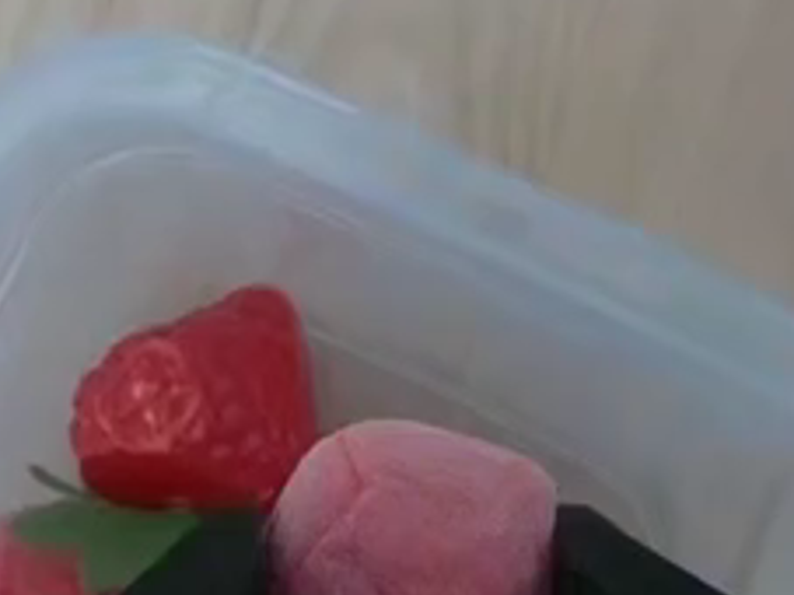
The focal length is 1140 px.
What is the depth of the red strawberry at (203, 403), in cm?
14.1
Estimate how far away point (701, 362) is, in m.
0.160
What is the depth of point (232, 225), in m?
0.164
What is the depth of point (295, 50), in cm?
16.3
